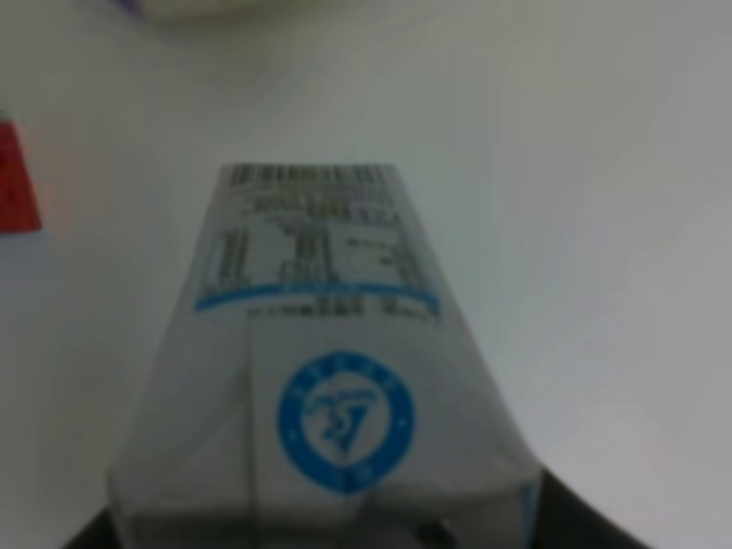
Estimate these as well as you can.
Find the distance between the point at (565, 189) and the camera. (Unit: millimeters) Leave out the unit.
343
Depth of the point at (109, 382) from the viewer (millimeters)? Leave out the unit.
375
How far does the point at (715, 295) lie from the point of view of this shot (millimeters)? Leave out the unit.
345
Measure how far the point at (109, 382) and the point at (154, 261) are from each other. (Unit: millimeters) Leave out the unit.
70
The point at (74, 415) — depth (millimeters)? Leave out the unit.
379
Determine whether the point at (154, 261) is positioned at a distance of less than 250 millimeters from the camera. (Y/N)
N
